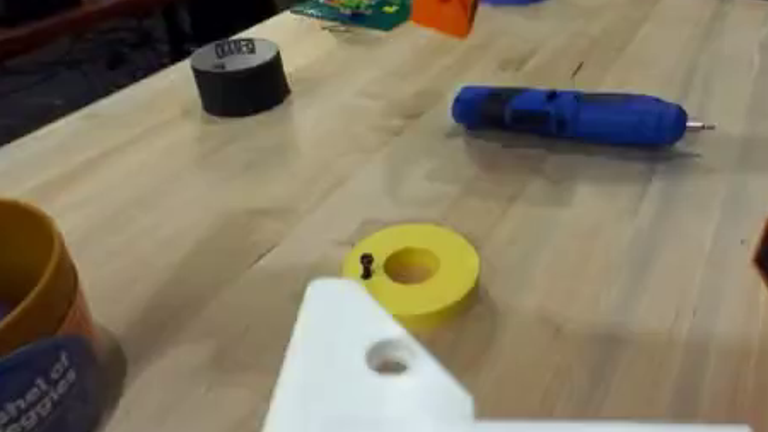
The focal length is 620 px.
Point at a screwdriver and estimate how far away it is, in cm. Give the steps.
Location: (635, 120)
Edge pixels: (452, 108), (713, 125)
Size in pixels = √((713 - 452)² + (125 - 108)²) = 262 px
Physical size ≈ 23.7 cm
Distance = focal length × physical size / size in pixels = 620 × 23.7 / 262 = 56.1 cm
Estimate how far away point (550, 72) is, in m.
0.690
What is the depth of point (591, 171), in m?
0.525
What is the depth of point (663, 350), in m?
0.368
